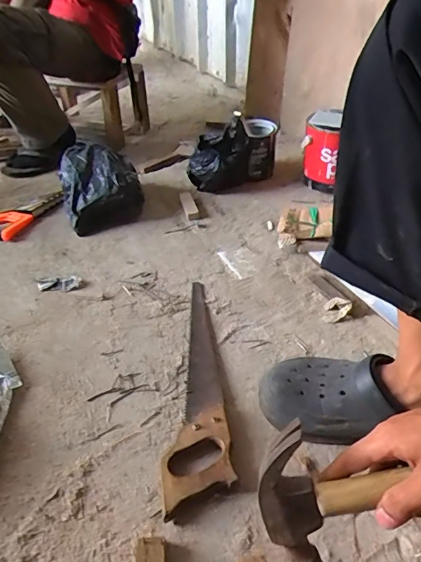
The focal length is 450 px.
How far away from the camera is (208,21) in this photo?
213.3cm

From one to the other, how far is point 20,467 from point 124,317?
291mm

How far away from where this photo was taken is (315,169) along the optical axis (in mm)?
1099

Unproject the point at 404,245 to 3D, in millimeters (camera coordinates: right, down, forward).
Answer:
(204, -37, 474)

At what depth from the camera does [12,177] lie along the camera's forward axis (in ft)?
4.130

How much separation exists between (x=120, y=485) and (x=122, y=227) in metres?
0.593

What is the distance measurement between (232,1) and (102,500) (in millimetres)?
1944

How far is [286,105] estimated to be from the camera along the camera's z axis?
1.377m

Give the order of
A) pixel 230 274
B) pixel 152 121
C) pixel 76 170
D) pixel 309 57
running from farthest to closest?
pixel 152 121, pixel 309 57, pixel 76 170, pixel 230 274

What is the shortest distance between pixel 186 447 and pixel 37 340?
0.334 metres

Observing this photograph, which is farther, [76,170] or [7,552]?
[76,170]

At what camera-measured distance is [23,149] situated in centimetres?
129.1

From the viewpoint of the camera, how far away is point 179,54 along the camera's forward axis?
2349 millimetres

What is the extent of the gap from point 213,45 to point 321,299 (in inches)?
71.55

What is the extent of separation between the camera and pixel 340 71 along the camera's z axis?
1.200 meters

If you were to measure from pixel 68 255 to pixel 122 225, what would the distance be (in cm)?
14.5

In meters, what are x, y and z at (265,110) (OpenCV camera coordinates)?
(0.178, -0.554, 1.467)

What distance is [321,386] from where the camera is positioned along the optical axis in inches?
23.33

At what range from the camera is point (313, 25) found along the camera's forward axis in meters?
1.214

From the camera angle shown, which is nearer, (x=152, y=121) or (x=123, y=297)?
(x=123, y=297)

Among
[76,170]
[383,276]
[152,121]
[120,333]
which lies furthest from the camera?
[152,121]

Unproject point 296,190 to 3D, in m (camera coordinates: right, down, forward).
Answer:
(0.219, -0.229, 1.143)

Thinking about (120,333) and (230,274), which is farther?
(230,274)
